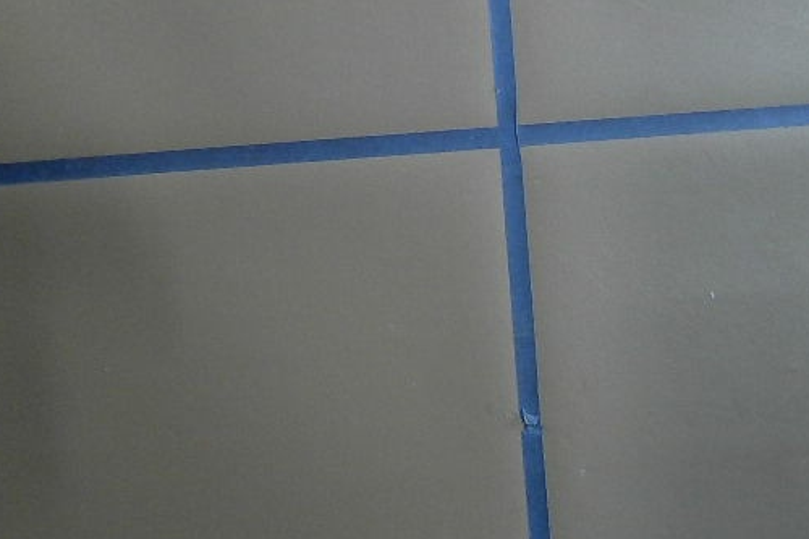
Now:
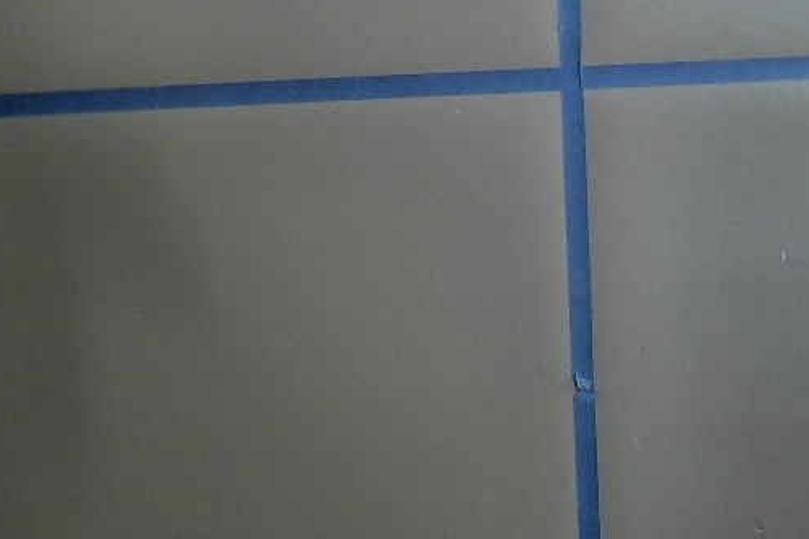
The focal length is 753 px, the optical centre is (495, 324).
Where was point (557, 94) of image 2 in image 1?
[496, 151]
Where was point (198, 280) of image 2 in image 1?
[164, 333]
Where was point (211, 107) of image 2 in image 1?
[173, 172]
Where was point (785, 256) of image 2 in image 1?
[714, 294]
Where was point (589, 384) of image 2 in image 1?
[536, 419]
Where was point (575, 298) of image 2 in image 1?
[519, 339]
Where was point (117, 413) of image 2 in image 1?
[89, 461]
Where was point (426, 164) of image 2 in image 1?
[376, 218]
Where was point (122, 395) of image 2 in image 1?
[93, 444]
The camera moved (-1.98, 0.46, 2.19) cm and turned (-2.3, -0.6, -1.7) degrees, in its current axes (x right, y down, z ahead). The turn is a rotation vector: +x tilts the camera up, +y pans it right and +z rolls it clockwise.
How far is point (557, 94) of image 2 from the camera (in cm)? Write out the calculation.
Same point in image 1: (496, 151)
Lens distortion: small
Without the rotation = (496, 151) rotated by (2.3, 0.6, 1.7) degrees = (510, 119)
Shift in x = 510 - 557 = -47 px
Pixels from centre = 510 - 495 = 15 px
Depth = (focal length × move right - pixels from centre × move ahead) / shift = (753 × (-1.98) - 15 × 2.19) / (-47) = (-1490.94 - 32.85) / (-47) = -1523.79 / (-47) = 32.4 cm
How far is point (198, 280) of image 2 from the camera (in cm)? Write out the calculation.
Same point in image 1: (164, 333)
Lens distortion: small
Without the rotation = (164, 333) rotated by (2.3, 0.6, 1.7) degrees = (174, 293)
Shift in x = 174 - 198 = -24 px
Pixels from centre = 174 - 495 = -321 px
Depth = (focal length × move right - pixels from centre × move ahead) / shift = (753 × (-1.98) - (-321) × 2.19) / (-24) = (-1490.94 - (-702.99)) / (-24) = -787.95 / (-24) = 32.8 cm
